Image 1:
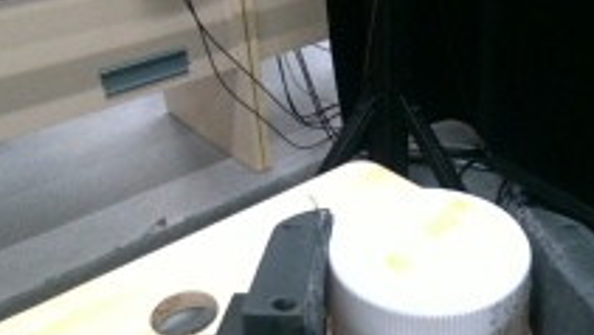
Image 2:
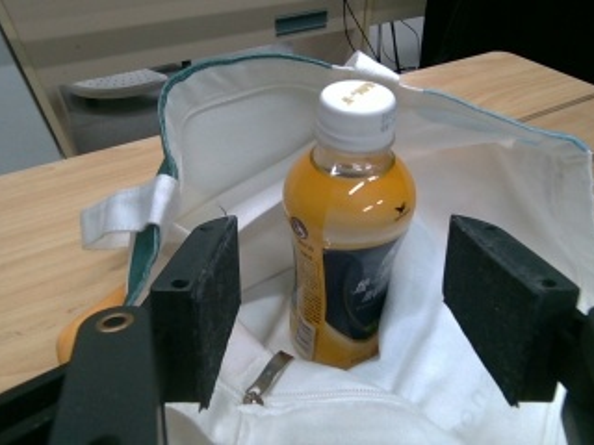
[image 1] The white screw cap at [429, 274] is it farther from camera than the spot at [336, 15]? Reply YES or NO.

NO

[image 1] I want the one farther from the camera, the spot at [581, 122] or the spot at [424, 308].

the spot at [581, 122]

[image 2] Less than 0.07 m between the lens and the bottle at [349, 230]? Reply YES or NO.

NO

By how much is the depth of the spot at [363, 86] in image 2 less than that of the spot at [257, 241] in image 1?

0.37 m

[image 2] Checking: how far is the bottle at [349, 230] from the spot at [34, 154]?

1.44 m

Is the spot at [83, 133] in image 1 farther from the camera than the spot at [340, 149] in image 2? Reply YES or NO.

YES

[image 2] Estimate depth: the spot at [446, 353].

0.21 m

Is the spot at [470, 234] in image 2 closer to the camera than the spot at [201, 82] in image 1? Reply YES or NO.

YES

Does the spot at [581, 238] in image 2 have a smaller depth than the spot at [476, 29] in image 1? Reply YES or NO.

YES

